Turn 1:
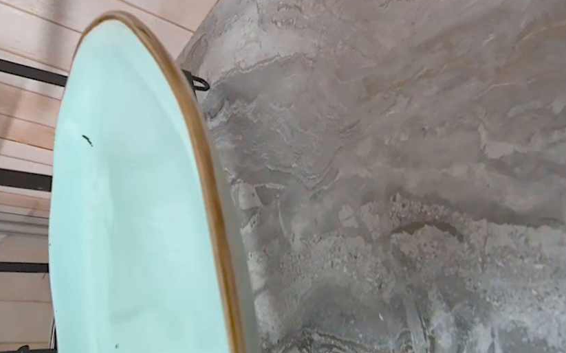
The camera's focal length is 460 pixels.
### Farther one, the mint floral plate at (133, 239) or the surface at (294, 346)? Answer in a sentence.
For the mint floral plate at (133, 239) versus the surface at (294, 346), the deeper object is the surface at (294, 346).

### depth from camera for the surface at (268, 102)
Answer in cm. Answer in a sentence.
In camera coordinates, the surface at (268, 102) has a depth of 35.9 cm.

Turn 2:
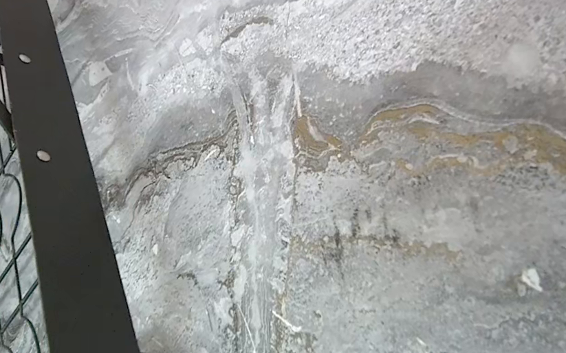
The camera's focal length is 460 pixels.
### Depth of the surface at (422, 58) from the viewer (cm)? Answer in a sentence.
The camera sees the surface at (422, 58) at a depth of 19.4 cm.

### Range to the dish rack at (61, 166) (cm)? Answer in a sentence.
Seen from the camera, the dish rack at (61, 166) lies at a depth of 27.6 cm.

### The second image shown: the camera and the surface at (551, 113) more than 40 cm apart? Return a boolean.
False

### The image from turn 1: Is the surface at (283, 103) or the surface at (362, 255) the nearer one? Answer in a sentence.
In the depth comparison of the surface at (283, 103) and the surface at (362, 255), the closer one is the surface at (362, 255).

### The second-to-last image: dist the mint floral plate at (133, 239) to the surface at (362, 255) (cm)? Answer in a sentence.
The distance of the mint floral plate at (133, 239) from the surface at (362, 255) is about 13.4 cm.

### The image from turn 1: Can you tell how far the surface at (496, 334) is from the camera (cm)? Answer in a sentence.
The surface at (496, 334) is at a depth of 19.7 cm.

